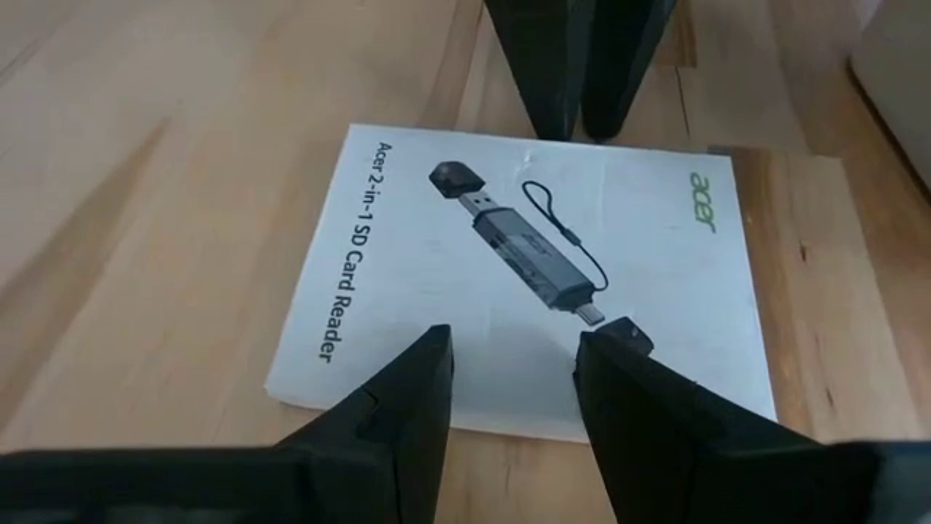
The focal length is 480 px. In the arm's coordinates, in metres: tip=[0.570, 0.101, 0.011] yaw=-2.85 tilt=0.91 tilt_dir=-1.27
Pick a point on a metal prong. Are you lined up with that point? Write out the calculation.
Metal prong: pixel (586, 312)
Going straight down, the gripper lands at: (519, 344)
Offset right in the picture: about 0.015 m
Offset up in the picture: about 0.004 m
Picture right, in the arm's axes = (cos(yaw), sin(yaw)) = (cos(-2.85), sin(-2.85)) = (-0.958, -0.287)
Picture up, in the arm's axes = (-sin(yaw), cos(yaw)) = (0.287, -0.958)
Move = offset right * picture right + offset up * picture up = 0.015 * (-0.958, -0.287) + 0.004 * (0.287, -0.958) = (-0.013, -0.008) m
Goal = tip + move = (0.570, 0.101) + (-0.013, -0.008) = (0.557, 0.093) m
Length of the move = sqrt((-0.013)^2 + (-0.008)^2) = 0.015 m
Lined up (within 0.02 m)? 0.015 < 0.02, so yes
